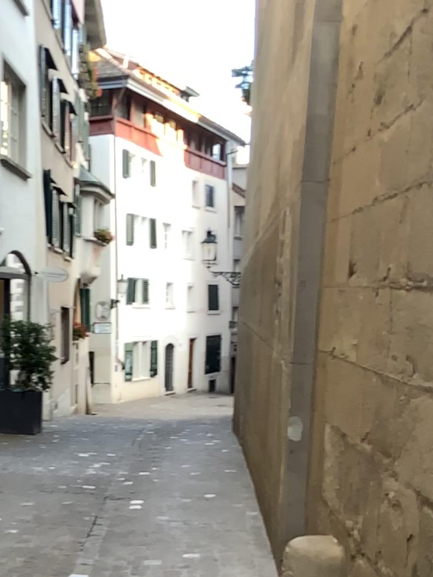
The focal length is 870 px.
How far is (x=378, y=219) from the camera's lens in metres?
3.21

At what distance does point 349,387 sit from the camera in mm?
3555

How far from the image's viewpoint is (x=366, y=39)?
371 centimetres

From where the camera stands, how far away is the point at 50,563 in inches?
178

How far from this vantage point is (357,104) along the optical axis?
12.4ft

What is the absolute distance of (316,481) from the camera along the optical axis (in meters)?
4.09
